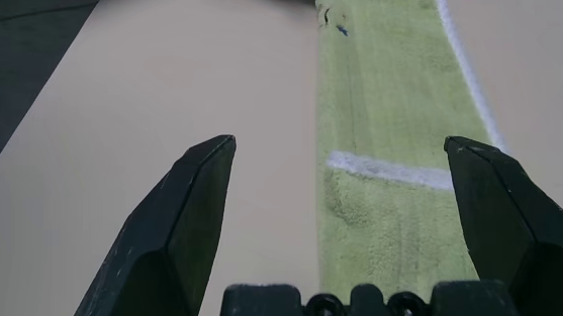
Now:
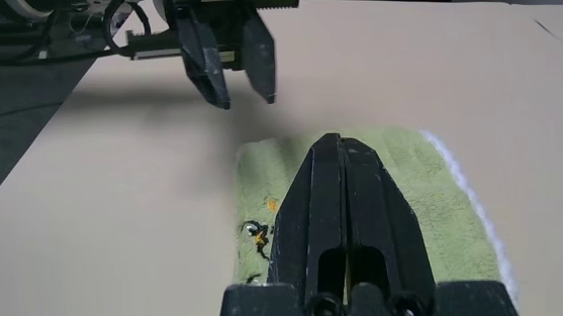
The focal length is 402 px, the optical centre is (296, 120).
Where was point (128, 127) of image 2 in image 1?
[177, 11]
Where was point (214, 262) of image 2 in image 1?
[268, 130]
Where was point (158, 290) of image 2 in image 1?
hidden
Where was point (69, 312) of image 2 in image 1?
[144, 158]
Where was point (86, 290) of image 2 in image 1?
[156, 142]
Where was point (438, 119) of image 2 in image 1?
[477, 24]
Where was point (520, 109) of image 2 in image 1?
[559, 21]
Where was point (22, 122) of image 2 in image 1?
[43, 24]
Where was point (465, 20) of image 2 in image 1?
out of view
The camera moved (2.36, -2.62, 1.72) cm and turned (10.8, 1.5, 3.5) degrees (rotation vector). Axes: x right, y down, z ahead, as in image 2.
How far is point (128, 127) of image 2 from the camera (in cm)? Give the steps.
Same point in image 1: (177, 11)
Lens distortion: small
With the camera's turn undone = (177, 11) rotated by (-10.8, -1.5, -3.5) degrees = (165, 96)
Disparity in x = 165 − 128 = 37 px
Pixels from centre = 165 − 296 = -131 px
Depth = (focal length × move right − pixels from centre × move ahead) ÷ disparity = (402 × 2.36 − (-131) × 1.72) ÷ 37 = (948.72 − (-225.32)) ÷ 37 = 1174.04 ÷ 37 = 31.7 cm
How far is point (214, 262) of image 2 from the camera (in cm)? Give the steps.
Same point in image 1: (268, 130)
Lens distortion: small
With the camera's turn undone = (268, 130) rotated by (-10.8, -1.5, -3.5) degrees = (260, 209)
Disparity in y = 209 − 262 = -53 px
Pixels from centre = 209 − 120 = 89 px
Depth = (focal length × move down − pixels from centre × move ahead) ÷ disparity = (402 × (-2.62) − 89 × 1.72) ÷ (-53) = (-1053.24 − 153.08) ÷ (-53) = -1206.32 ÷ (-53) = 22.8 cm
